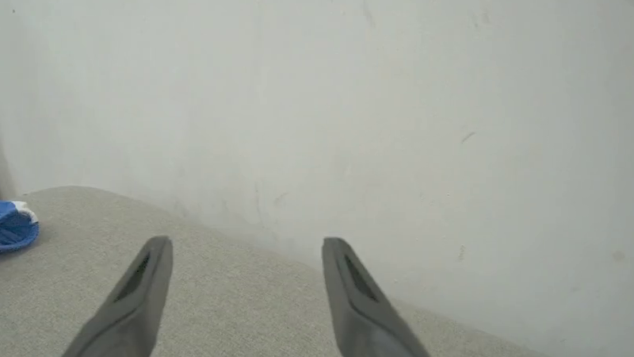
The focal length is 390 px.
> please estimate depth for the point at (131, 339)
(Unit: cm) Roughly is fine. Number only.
7
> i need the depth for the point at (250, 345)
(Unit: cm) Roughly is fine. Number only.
27
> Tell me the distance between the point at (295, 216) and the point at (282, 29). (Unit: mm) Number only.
233
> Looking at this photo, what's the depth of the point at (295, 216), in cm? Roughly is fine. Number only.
53
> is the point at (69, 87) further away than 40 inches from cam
Nope
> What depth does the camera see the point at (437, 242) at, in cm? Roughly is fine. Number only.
45
